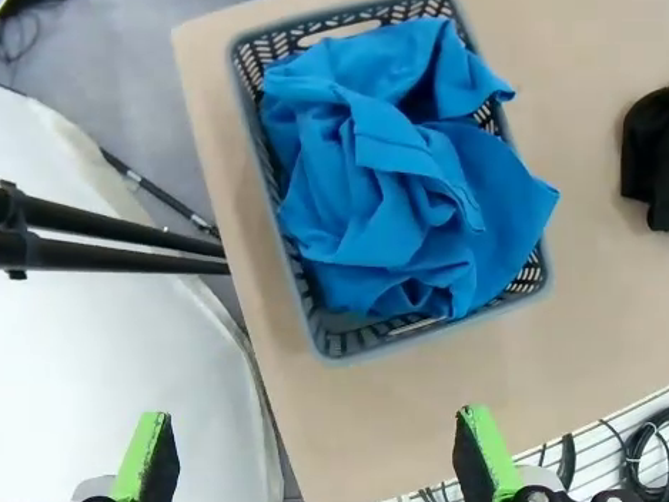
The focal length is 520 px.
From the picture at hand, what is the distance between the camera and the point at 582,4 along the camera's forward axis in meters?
0.573

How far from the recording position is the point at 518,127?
562 mm

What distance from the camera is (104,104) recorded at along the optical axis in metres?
1.465

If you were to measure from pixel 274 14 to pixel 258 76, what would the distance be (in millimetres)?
106

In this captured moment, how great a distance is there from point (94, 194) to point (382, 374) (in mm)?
1135

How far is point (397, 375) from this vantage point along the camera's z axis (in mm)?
547

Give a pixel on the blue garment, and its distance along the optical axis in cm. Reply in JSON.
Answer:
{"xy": [404, 173], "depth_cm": 37.8}

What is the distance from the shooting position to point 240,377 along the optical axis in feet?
4.090

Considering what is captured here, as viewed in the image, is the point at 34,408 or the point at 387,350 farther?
the point at 34,408

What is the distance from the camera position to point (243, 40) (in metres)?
0.438

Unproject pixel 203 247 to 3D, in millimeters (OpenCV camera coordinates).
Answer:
(-209, -7, 809)

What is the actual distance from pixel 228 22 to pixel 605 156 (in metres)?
0.476

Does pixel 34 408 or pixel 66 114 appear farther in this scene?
pixel 66 114

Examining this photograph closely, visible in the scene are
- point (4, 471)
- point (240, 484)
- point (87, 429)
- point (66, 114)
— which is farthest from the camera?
point (66, 114)

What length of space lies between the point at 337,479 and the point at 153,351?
498mm

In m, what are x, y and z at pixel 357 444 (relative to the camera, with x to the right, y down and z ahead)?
(0.025, 0.212, 0.543)

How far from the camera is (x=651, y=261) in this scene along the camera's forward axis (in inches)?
22.01

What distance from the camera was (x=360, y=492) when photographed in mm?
540
